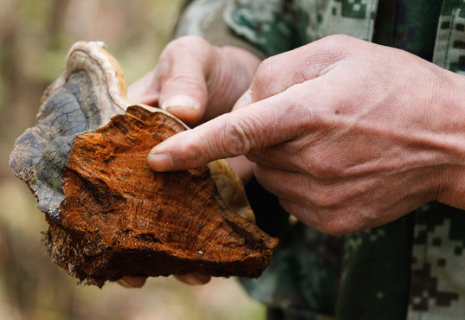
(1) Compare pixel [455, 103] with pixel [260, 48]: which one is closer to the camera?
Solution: pixel [455, 103]
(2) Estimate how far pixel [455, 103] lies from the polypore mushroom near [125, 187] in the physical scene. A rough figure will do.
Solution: Estimated: 7 inches.
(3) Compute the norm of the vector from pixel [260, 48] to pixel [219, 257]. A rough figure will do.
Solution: approx 8 inches
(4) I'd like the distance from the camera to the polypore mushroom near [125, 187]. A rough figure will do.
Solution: Around 13 inches.
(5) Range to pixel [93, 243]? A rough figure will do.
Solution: 13 inches from the camera.
